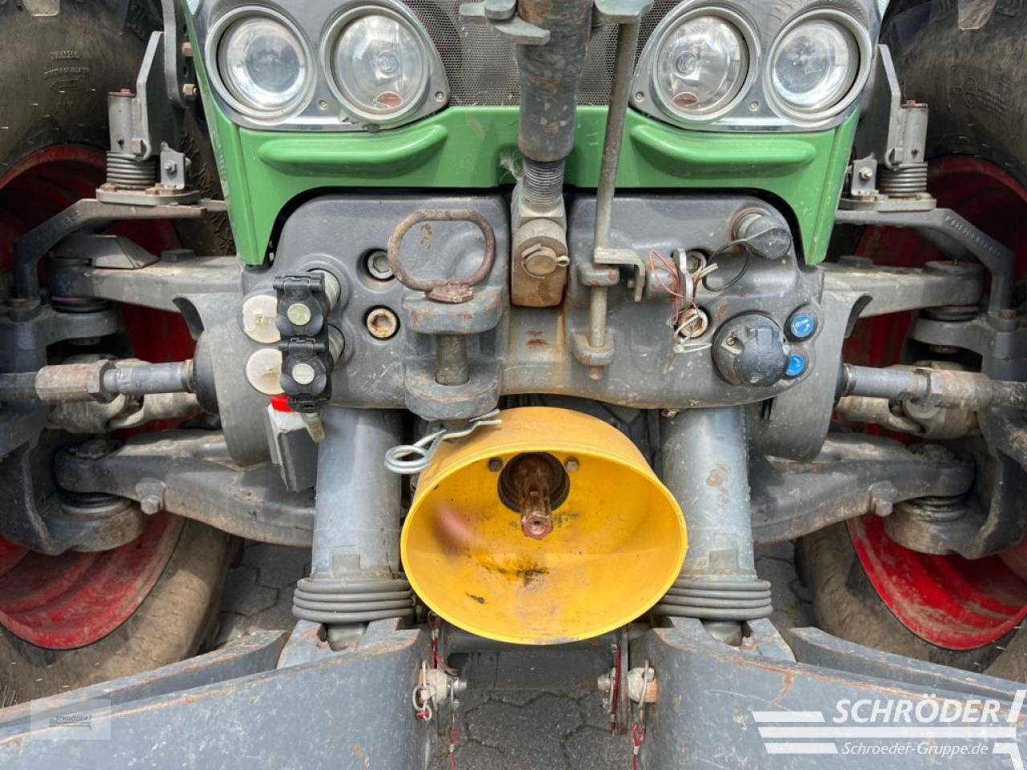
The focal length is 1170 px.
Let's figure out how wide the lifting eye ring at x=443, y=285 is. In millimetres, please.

Roughly 102 mm.

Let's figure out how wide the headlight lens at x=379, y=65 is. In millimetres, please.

Roughly 107 mm.

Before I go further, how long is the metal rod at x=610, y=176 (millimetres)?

Roughly 324 mm.

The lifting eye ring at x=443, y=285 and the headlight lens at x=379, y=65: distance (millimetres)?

Roughly 227 mm.

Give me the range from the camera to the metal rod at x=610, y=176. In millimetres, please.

Roughly 1099 mm.

